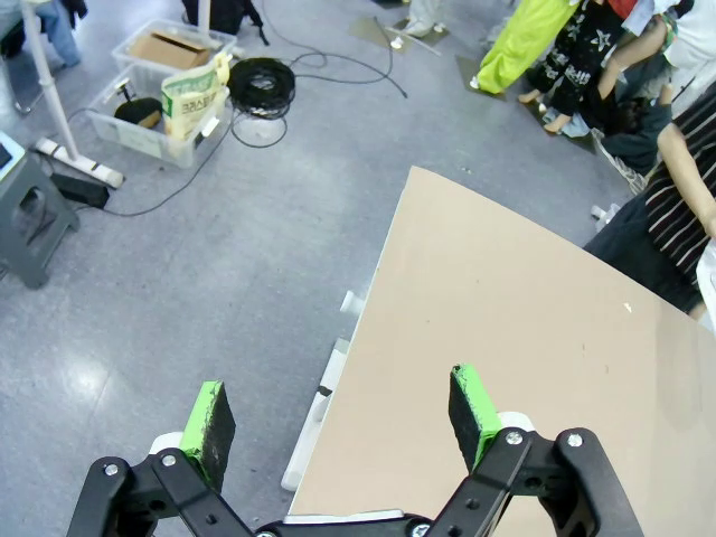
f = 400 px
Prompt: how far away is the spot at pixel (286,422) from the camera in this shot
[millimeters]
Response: The depth is 1271mm.

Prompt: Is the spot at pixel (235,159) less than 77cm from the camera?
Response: nope

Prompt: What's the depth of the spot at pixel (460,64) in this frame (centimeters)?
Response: 242.0cm or so.

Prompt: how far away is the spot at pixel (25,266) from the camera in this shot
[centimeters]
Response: 109.6cm, roughly.

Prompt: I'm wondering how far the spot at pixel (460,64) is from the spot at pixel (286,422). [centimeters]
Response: Best guess: 245.7cm.

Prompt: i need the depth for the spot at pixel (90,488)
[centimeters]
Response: It's roughly 7.2cm from the lens.

